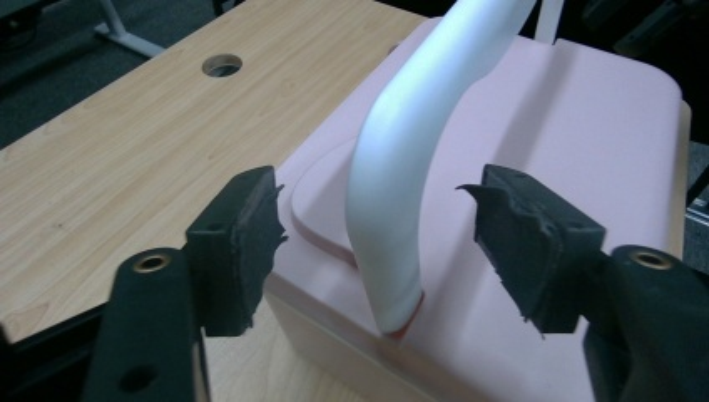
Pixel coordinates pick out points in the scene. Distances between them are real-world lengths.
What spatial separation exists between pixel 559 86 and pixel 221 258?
24.1 cm

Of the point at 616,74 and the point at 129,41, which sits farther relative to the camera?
the point at 129,41

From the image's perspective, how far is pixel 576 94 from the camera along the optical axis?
229 millimetres

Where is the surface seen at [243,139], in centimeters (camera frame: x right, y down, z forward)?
(-11.5, -6.4, 37.6)

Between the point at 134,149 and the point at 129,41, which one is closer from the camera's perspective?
the point at 134,149

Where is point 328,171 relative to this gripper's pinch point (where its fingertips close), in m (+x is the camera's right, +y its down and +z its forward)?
(-0.018, -0.011, 0.080)

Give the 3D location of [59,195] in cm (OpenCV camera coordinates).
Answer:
(-26.9, -0.6, 32.8)

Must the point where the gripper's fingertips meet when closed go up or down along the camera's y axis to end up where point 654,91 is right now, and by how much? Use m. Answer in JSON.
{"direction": "up", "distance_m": 0.066}

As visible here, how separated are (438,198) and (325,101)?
269mm

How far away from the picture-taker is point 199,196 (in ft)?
1.087

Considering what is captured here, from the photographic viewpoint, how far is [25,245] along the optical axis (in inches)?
11.75

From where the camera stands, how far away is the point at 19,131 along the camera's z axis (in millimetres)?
1264

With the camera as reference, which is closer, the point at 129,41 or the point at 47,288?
the point at 47,288

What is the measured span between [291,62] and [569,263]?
0.441 m

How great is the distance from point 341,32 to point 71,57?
158.9cm

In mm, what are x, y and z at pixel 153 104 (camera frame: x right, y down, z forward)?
(-226, -108, 404)

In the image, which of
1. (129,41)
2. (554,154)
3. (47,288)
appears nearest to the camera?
(554,154)

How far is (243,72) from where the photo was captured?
1.452 ft

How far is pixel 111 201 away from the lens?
0.325 metres

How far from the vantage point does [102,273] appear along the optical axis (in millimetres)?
285

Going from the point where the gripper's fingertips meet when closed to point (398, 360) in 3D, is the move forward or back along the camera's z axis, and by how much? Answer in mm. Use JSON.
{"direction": "forward", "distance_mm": 34}

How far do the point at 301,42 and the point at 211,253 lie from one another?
1.533 feet

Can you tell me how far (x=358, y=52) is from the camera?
47.4cm

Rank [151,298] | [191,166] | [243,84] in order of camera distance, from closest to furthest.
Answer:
[151,298] < [191,166] < [243,84]

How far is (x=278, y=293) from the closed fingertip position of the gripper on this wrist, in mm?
82

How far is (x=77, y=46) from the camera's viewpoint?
1.555 metres

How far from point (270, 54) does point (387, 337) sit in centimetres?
42.3
